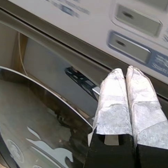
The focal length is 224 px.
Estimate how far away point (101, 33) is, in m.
0.154
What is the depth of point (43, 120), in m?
0.334
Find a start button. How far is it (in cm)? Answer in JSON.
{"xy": [129, 50], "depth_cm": 15.0}
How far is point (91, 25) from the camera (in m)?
0.154
